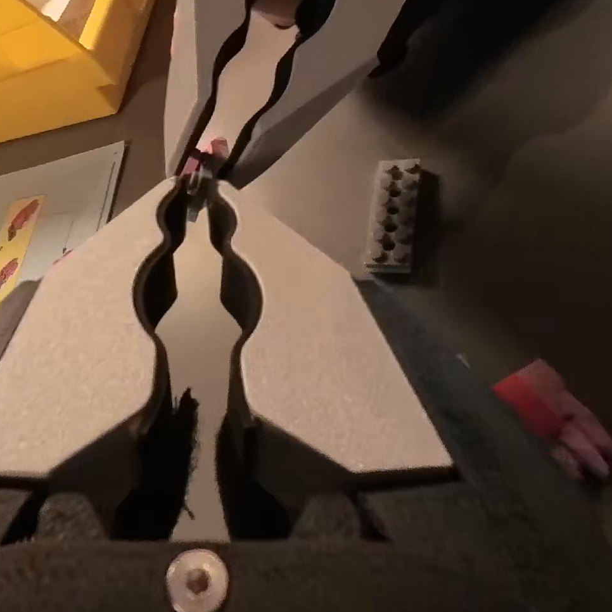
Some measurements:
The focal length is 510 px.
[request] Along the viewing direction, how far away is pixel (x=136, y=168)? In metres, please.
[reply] Roughly 0.266m.
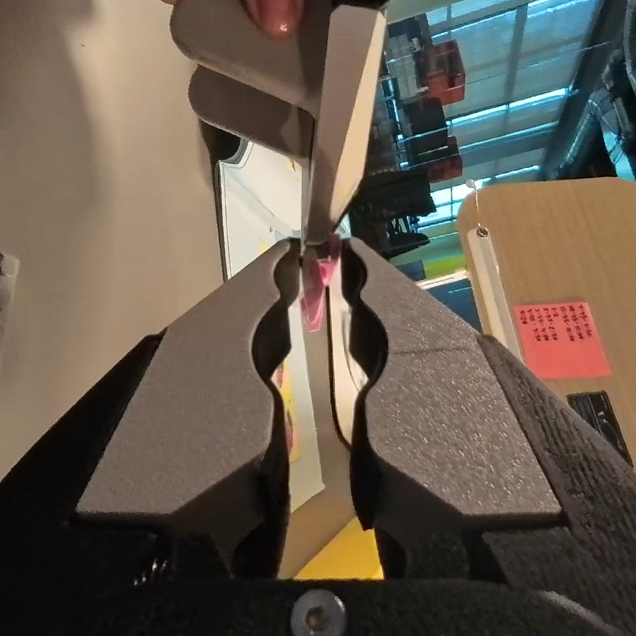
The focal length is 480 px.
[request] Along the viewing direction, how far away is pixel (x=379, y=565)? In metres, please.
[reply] Roughly 0.248m.
